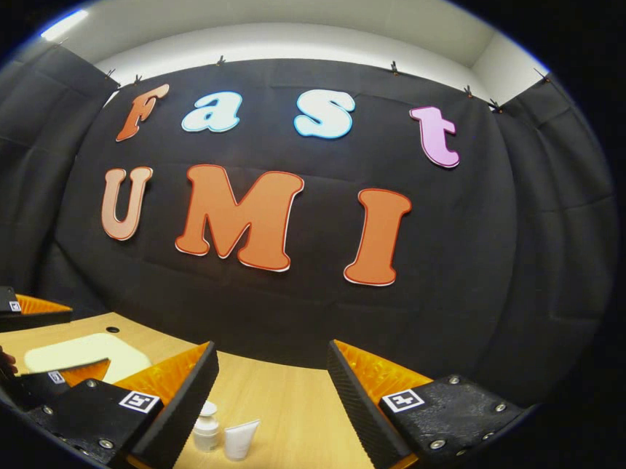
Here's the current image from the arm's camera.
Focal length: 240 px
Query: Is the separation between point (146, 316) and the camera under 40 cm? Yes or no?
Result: no
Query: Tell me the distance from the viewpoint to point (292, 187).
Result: 59.8 cm
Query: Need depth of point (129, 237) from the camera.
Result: 60.8 cm
